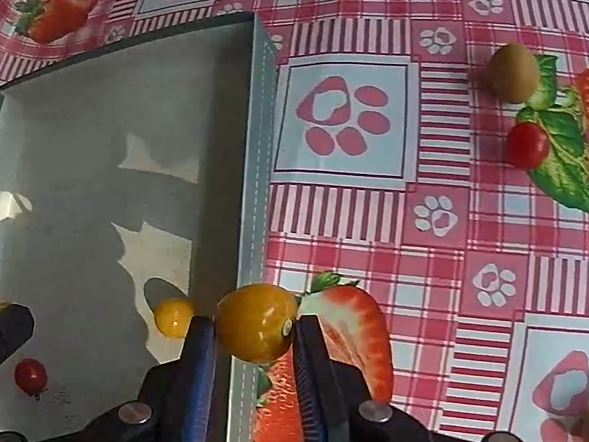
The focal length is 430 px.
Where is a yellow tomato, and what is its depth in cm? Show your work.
Location: (256, 317)
Endpoints: (245, 361), (262, 284)
Span in pixels = sqrt((262 - 245)**2 + (361 - 284)**2) = 79 px
Actual span ~ 2.3 cm
Distance from the camera = focal length * actual span / span in pixels = 430 * 2.3 / 79 = 12.5 cm
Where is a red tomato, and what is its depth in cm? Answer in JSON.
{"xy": [529, 146], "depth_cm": 15.3}
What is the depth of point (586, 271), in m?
0.145
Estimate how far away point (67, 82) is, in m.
0.267
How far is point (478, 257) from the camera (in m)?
0.167
